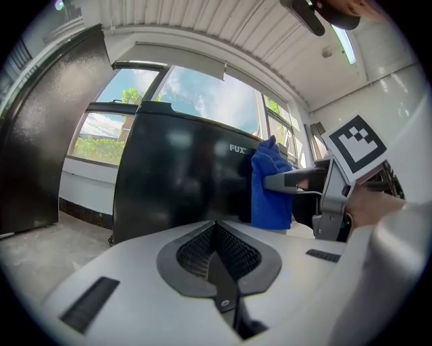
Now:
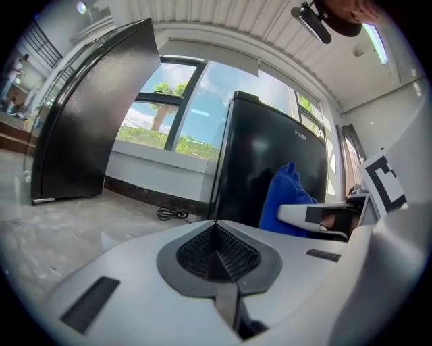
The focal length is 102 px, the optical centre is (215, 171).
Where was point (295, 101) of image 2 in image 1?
[262, 103]
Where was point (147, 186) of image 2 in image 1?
[101, 209]
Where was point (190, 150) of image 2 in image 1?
hidden
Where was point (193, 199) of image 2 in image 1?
hidden
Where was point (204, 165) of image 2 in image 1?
hidden
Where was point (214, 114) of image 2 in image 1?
hidden
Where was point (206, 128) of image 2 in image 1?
hidden
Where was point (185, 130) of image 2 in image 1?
hidden
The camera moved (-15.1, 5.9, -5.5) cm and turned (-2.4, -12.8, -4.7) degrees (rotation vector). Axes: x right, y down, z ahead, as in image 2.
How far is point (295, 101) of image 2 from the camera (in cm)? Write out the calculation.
Match in image 1: (262, 103)
Lens distortion: too large to triangulate
Depth ≈ 134.5 cm
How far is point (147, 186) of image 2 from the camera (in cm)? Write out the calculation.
Match in image 1: (101, 209)
Lens distortion: too large to triangulate
Depth ≈ 62.8 cm
